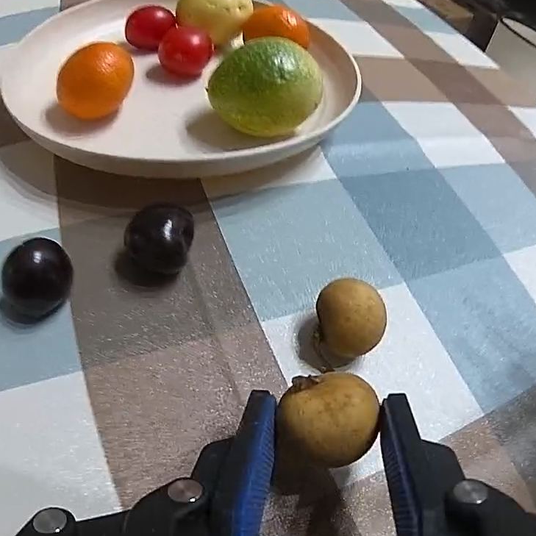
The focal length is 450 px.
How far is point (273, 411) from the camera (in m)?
0.117
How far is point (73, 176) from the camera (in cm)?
17.3
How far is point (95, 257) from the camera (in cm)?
15.5
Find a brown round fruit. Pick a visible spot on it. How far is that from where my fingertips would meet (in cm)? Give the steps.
Where the fingertips would meet: at (327, 406), depth ~ 13.1 cm
Brown round fruit: at (330, 412), depth ~ 11.3 cm
Ahead = object depth - fingertip depth = 11.3 - 13.1 = -1.8 cm
Right of the fingertips ~ 0.1 cm
Down from the fingertips ~ -0.3 cm
Total distance = sqrt(ahead**2 + right**2 + down**2) = sqrt((-1.8)**2 + 0.1**2 + (-0.3)**2) = 1.8 cm
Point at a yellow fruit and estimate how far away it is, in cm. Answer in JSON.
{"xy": [215, 4], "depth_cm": 22.1}
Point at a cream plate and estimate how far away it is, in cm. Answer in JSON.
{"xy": [166, 131], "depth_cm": 19.9}
